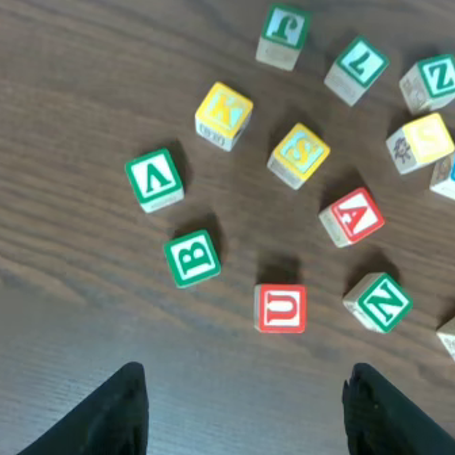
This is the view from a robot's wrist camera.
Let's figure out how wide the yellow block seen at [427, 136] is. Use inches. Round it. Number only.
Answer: 1
